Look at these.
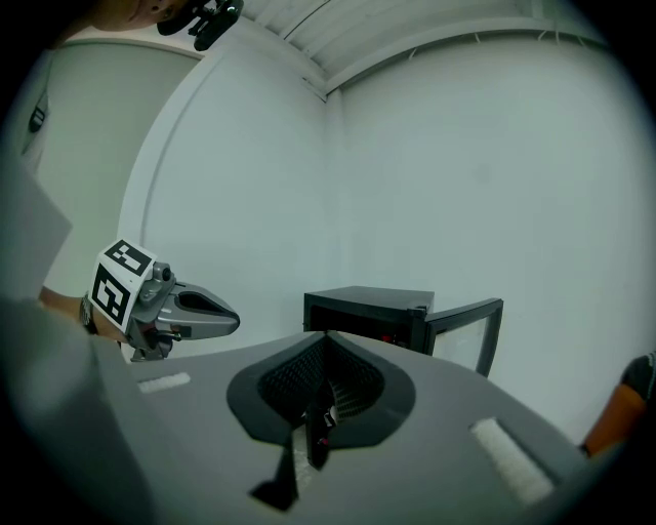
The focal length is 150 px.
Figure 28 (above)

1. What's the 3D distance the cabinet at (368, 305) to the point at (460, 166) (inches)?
About 29.6 inches apart.
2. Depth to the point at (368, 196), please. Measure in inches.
Approximately 32.9 inches.
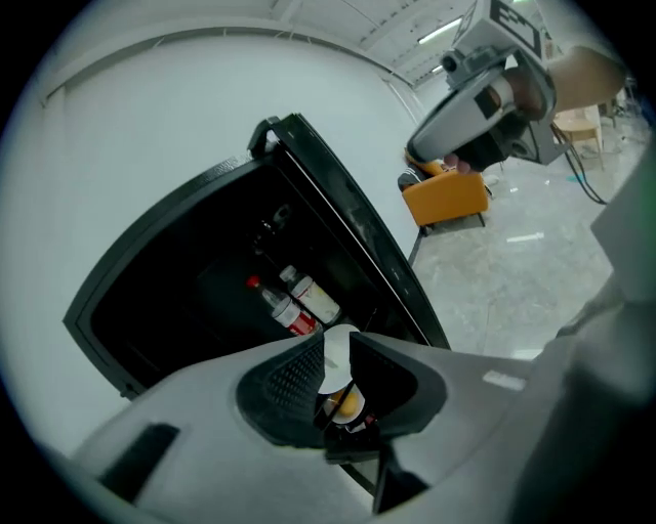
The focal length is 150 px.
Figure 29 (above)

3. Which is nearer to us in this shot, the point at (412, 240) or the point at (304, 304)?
The closer one is the point at (304, 304).
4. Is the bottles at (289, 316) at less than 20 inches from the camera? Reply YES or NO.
YES
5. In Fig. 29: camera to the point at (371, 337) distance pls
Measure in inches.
3.6 inches.
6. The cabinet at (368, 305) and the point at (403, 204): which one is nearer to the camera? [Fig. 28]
The cabinet at (368, 305) is closer.
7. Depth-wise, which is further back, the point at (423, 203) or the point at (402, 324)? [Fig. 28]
The point at (423, 203) is deeper.
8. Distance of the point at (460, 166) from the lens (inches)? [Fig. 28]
Approximately 20.3 inches.
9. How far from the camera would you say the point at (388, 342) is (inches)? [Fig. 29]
It's about 3.2 inches away.
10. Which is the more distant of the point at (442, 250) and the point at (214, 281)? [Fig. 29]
I think the point at (442, 250).
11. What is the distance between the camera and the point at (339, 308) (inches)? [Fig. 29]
About 15.5 inches.
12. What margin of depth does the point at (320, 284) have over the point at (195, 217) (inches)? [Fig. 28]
by 18.5 inches
